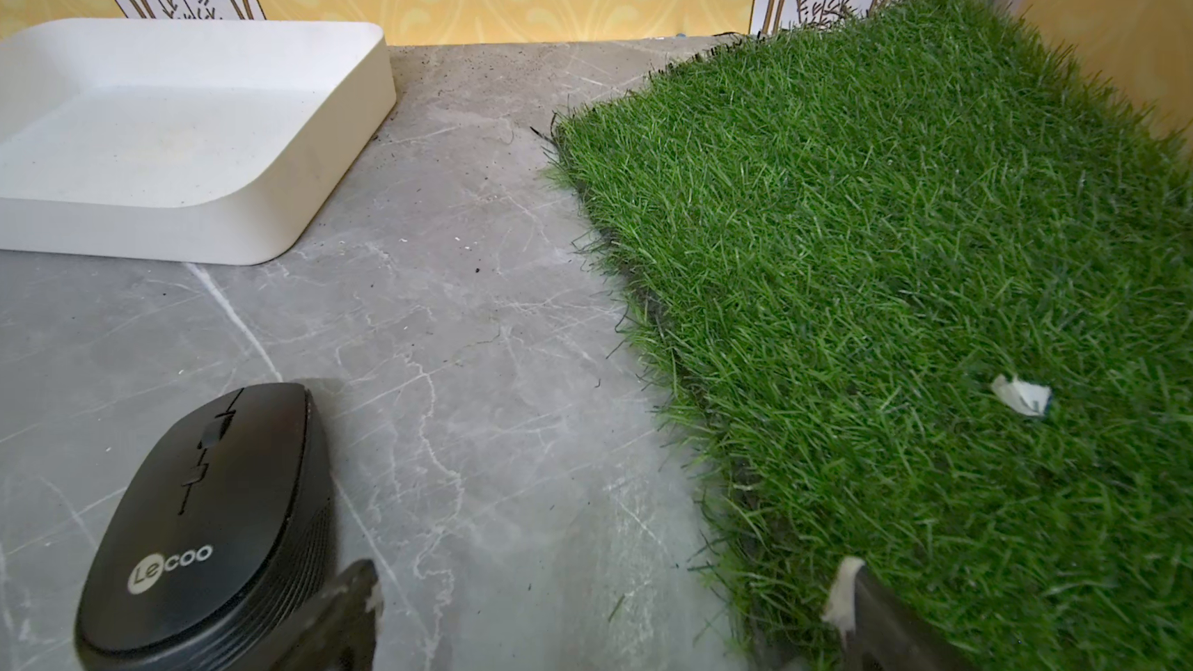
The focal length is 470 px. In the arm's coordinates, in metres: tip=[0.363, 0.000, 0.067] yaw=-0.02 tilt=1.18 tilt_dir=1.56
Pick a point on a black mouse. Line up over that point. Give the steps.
Black mouse: at (214, 551)
Going straight down, the gripper lands at: (597, 639)
Gap right in the image ≈ -0.107 m
Gap up in the image ≈ 0.015 m
Image right, in the arm's axes = (cos(yaw), sin(yaw)) = (cos(-0.02), sin(-0.02)) = (1.000, -0.020)
Image up, in the arm's axes = (-sin(yaw), cos(yaw)) = (0.020, 1.000)
Move = gap right · image right + gap up · image up = -0.107 · (1.000, -0.020) + 0.015 · (0.020, 1.000) = (-0.107, 0.017) m
Target = tip + move = (0.363, 0.000) + (-0.107, 0.017) = (0.256, 0.017) m
Length of the move = √((-0.107)² + 0.017²) = 0.108 m
Lined up before moving (within 0.02 m)? 0.108 ≥ 0.02, so no
